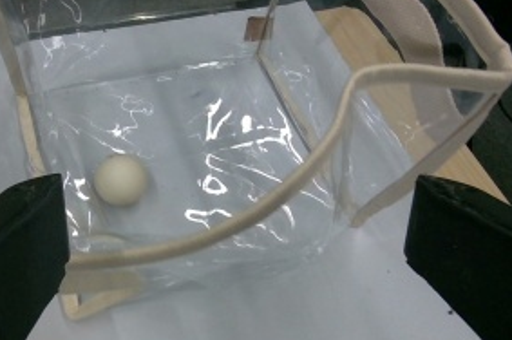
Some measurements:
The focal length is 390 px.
(1) If I flick the white ball sideways toward whichever left-or-right border of the image is farthest, does it go left or right?
Solution: right
(2) If a marble started at the white ball and rolled straight toward the left edge of the photo, would it cross the photo's centre line?
Solution: no
